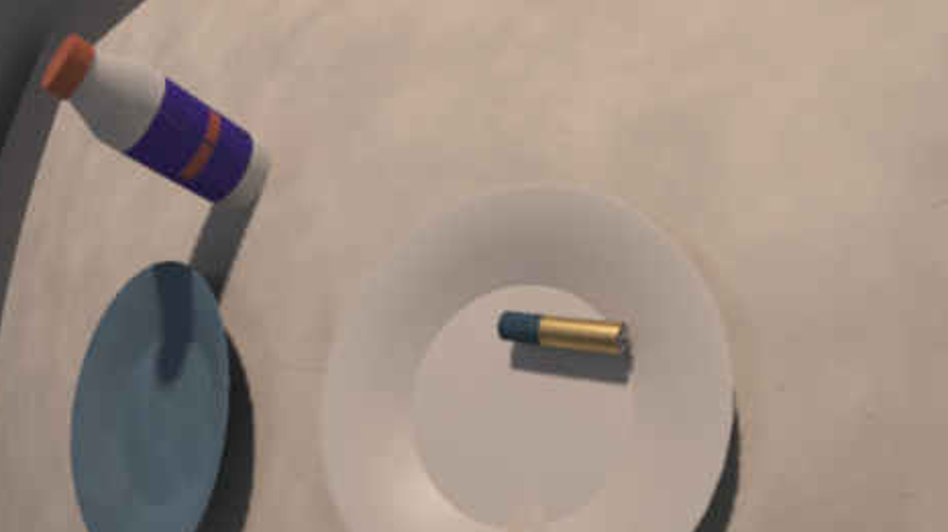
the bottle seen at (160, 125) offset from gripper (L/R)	Left by 18.1cm
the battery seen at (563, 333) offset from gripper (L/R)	Right by 1.1cm
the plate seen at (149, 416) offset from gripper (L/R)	Left by 21.7cm
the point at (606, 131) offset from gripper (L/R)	Right by 3.1cm
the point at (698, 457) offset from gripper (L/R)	Right by 4.9cm
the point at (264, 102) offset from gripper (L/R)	Left by 16.5cm
